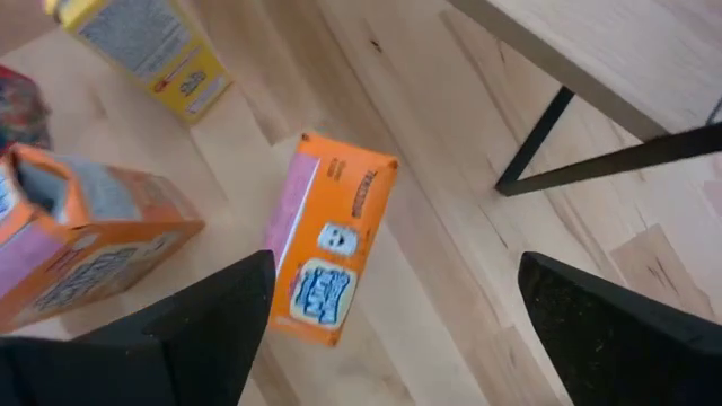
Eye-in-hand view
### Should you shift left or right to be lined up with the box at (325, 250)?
That's left.

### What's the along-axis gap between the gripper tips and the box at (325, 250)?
Still 1.4 in.

